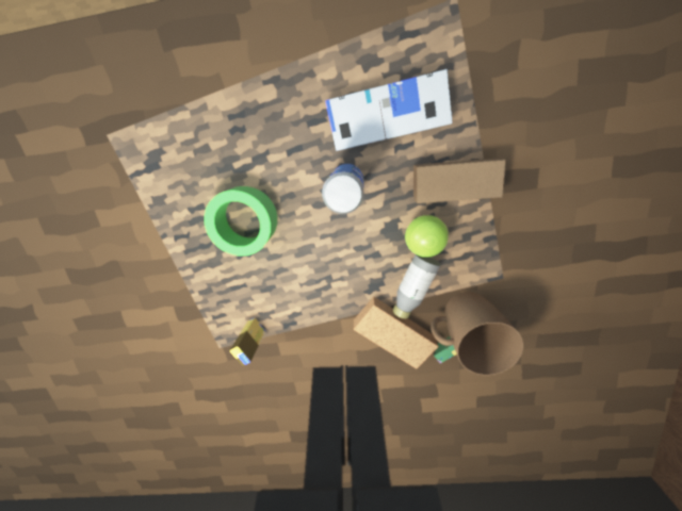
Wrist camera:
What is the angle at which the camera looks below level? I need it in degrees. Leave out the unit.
69
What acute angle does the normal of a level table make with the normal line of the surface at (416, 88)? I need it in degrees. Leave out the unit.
0
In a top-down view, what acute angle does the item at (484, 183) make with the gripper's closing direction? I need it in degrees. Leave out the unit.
4
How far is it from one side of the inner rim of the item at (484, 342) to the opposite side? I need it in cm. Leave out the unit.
9.5
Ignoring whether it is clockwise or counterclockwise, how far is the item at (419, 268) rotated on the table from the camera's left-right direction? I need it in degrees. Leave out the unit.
70
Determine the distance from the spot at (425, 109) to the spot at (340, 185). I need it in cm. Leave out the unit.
18.3
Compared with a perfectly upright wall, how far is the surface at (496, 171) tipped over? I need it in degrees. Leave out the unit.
90
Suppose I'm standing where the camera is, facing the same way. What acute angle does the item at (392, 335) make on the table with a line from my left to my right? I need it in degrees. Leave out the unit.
34
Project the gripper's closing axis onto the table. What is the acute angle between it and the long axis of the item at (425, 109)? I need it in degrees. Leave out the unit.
11
